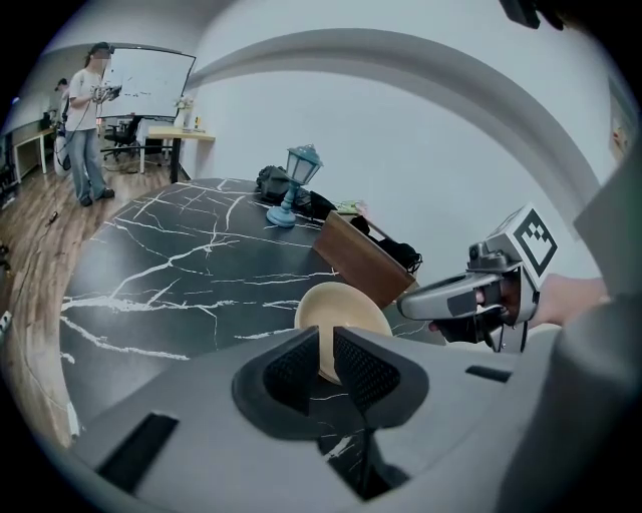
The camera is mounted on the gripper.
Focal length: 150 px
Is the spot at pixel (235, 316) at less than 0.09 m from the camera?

no

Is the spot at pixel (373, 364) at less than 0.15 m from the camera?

yes

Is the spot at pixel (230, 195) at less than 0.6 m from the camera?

yes

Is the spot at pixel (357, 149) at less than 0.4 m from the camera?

no

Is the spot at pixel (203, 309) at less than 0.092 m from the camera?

no

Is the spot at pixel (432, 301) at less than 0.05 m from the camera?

no

